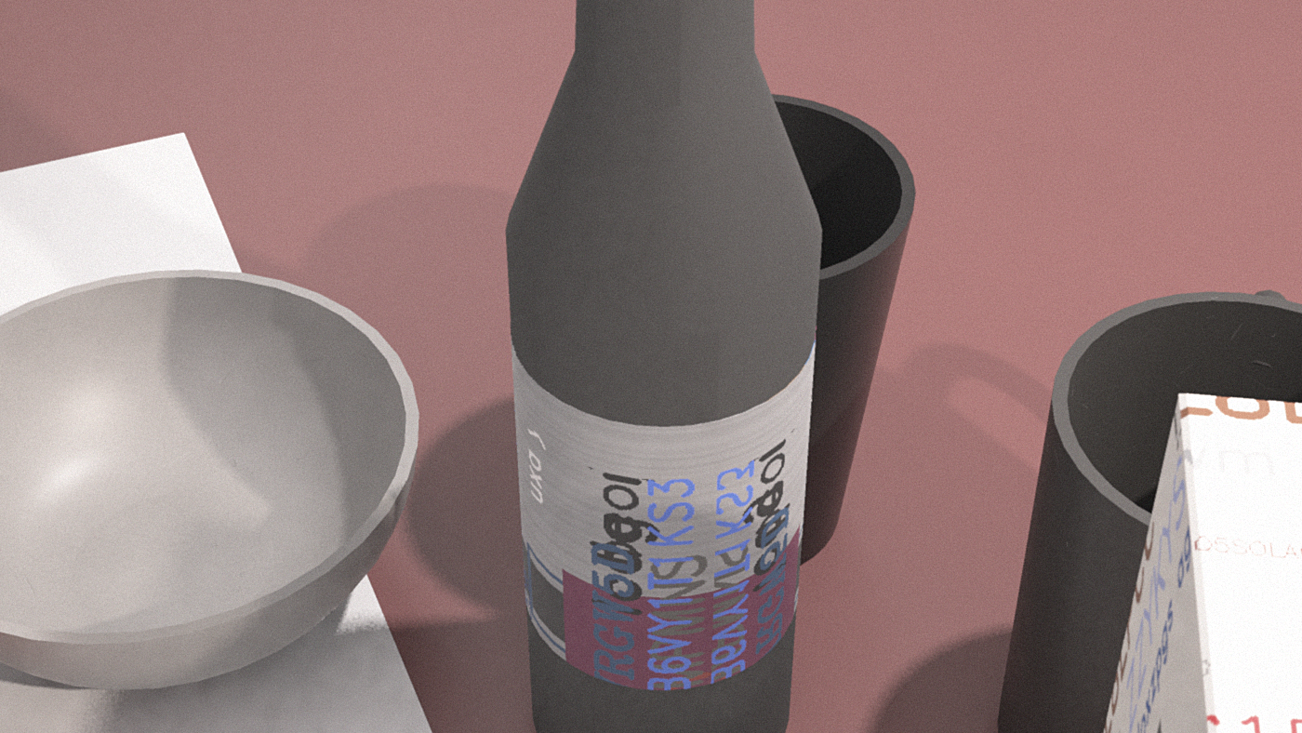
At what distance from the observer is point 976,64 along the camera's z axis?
2.279 feet

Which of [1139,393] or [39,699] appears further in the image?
[39,699]

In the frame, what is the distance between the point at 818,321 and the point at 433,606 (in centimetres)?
12.6

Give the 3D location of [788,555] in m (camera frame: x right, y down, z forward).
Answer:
(0.028, 0.039, 0.438)

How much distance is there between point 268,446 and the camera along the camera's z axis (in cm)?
54.1

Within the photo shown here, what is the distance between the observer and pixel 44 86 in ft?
2.246

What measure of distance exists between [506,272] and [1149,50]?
0.781 feet

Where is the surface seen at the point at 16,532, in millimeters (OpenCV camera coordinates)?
(-156, 41, 519)

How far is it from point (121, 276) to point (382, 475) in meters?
0.088

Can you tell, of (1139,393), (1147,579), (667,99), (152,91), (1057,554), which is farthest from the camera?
(152,91)

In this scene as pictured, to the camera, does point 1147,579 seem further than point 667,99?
No

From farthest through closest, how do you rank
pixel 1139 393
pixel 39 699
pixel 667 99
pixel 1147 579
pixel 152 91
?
pixel 152 91 > pixel 39 699 > pixel 1139 393 > pixel 667 99 > pixel 1147 579

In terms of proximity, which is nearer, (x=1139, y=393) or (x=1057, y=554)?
(x=1057, y=554)

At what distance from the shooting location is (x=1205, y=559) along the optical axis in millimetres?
235

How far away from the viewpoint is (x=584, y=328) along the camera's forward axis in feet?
1.256

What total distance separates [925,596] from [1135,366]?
0.306ft

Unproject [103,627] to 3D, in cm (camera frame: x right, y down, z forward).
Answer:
(-13.0, 6.2, 50.2)

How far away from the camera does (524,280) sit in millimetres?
390

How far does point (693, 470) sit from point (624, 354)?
0.103ft

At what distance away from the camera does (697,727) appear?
453mm

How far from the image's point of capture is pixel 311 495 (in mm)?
531

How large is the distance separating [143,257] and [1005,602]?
0.269m

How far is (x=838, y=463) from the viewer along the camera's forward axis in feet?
1.657
